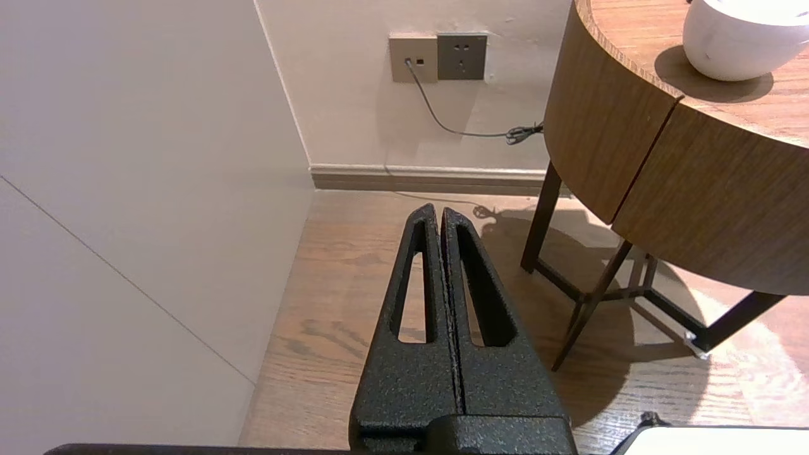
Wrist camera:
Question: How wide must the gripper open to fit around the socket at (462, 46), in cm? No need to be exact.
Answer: That'd be about 8 centimeters.

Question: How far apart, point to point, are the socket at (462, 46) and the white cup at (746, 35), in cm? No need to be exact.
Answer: roughly 50 centimeters

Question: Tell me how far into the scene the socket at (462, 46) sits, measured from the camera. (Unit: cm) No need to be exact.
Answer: Maybe 71 centimeters.

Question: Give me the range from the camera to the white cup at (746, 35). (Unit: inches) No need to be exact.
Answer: 11 inches, roughly.

